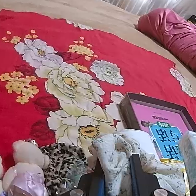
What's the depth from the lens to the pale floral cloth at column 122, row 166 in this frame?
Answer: ~9.3 centimeters
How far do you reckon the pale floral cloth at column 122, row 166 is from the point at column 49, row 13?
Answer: ~80.9 centimeters
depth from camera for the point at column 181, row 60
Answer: ~104.6 centimeters
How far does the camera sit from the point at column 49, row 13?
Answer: ~73.1 centimeters
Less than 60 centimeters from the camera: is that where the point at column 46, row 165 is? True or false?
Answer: True
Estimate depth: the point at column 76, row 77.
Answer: ~44.6 centimeters
